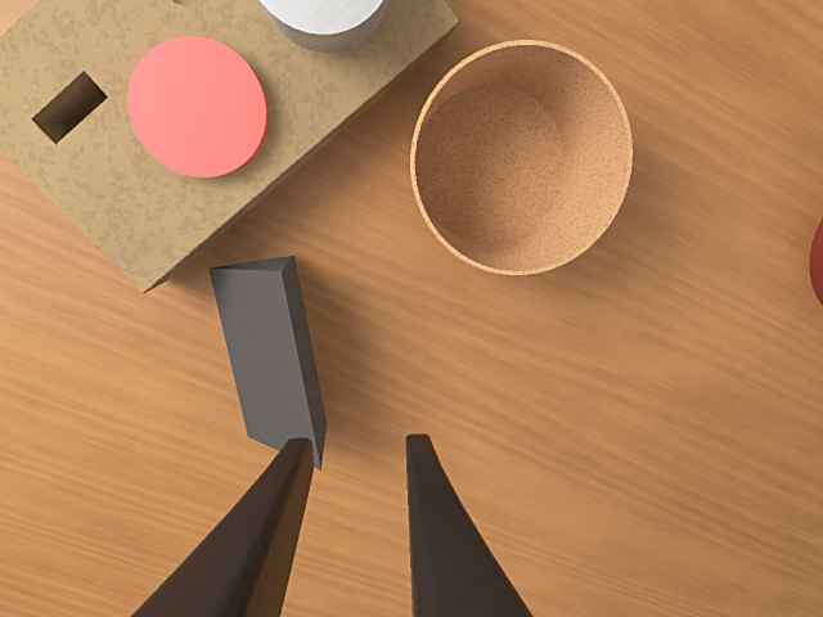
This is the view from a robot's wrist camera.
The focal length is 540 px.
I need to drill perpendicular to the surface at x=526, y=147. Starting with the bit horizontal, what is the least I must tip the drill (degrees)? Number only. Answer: 90
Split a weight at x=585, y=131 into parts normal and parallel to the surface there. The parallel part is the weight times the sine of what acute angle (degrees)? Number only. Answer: 84
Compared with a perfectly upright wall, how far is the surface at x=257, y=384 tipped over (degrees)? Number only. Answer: 41
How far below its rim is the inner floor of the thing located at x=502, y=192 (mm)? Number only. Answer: 56
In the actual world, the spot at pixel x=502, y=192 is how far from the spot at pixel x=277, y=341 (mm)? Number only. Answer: 132
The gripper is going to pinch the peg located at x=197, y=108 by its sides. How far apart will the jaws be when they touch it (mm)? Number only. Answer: 54
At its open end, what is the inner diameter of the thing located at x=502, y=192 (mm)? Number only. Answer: 87
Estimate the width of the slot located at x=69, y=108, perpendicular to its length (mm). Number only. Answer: 13
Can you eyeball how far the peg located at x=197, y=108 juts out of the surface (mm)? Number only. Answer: 7
